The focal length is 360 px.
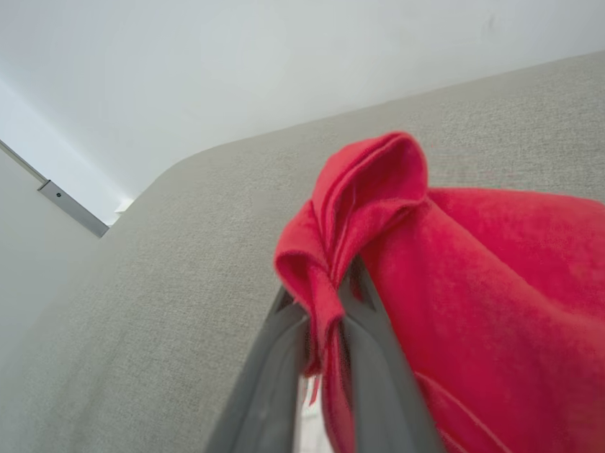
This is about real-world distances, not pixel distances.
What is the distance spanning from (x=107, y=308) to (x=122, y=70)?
1.842ft

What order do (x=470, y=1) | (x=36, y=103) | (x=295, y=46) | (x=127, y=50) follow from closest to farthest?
(x=470, y=1) < (x=295, y=46) < (x=127, y=50) < (x=36, y=103)

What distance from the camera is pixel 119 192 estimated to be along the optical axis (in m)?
1.140

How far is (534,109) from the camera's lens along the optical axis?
26.3cm

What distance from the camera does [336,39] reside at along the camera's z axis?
21.38 inches

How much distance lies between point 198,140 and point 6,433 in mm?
616

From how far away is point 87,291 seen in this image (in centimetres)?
51.0

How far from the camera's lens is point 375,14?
49.5cm

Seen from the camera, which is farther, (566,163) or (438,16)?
(438,16)

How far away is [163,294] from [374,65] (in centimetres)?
43.8

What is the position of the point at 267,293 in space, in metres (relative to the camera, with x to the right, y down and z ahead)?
(-0.027, 0.051, 0.273)

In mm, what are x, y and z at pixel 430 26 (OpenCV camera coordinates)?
(171, -269, 474)

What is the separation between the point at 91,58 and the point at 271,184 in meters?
0.629

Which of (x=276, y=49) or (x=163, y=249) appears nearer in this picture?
(x=163, y=249)

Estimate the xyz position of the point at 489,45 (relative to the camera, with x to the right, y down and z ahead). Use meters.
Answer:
(0.246, -0.240, 0.457)

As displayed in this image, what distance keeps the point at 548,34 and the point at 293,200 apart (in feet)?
1.263

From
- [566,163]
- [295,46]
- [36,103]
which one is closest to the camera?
[566,163]

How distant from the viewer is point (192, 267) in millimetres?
368

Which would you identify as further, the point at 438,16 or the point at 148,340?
the point at 438,16

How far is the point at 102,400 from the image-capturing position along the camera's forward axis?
0.310 meters

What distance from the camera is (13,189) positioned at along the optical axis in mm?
1088

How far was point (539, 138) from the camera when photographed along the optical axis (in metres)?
0.233

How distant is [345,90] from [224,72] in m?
0.230
